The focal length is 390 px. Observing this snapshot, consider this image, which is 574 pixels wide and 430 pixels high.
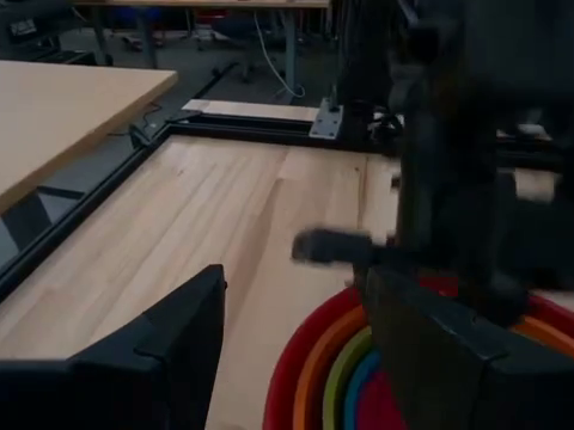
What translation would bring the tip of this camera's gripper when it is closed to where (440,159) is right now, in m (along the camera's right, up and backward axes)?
(0.078, 0.050, -0.103)

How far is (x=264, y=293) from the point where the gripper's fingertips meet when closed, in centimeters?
34.9

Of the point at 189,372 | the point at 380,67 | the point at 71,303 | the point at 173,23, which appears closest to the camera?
the point at 189,372

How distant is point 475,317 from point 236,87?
3.545 meters

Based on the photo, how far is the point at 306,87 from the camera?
3.366 metres

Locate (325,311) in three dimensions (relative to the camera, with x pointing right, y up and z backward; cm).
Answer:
(2.9, -7.2, -29.2)

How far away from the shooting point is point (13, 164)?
2.033 feet

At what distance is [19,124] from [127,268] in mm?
490

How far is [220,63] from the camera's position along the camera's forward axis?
3.889 metres

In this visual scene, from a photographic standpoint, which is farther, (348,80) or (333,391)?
(348,80)

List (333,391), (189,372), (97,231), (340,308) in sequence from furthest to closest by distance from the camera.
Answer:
(97,231)
(340,308)
(333,391)
(189,372)

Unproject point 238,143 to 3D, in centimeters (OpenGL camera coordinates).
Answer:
(-9.5, 13.8, -74.9)

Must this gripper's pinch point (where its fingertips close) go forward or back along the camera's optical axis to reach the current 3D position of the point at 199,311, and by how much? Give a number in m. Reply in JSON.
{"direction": "back", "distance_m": 0.036}

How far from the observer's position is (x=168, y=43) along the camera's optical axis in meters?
4.597

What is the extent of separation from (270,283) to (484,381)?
40.9 centimetres

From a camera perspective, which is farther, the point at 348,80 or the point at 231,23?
the point at 231,23

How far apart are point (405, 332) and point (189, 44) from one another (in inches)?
197.86

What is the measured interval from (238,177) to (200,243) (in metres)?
0.171

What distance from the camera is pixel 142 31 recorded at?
3090 mm

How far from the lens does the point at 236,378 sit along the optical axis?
1.199ft

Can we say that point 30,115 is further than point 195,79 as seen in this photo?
No

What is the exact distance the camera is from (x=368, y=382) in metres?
0.282

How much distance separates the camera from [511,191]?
18.4 cm

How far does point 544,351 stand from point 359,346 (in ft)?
0.790

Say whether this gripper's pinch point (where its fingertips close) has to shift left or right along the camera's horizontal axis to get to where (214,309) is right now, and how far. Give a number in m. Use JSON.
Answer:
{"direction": "left", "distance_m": 0.021}

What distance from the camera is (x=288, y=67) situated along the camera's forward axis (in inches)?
127.05

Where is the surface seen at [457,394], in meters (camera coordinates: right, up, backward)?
(0.029, -0.031, -0.068)
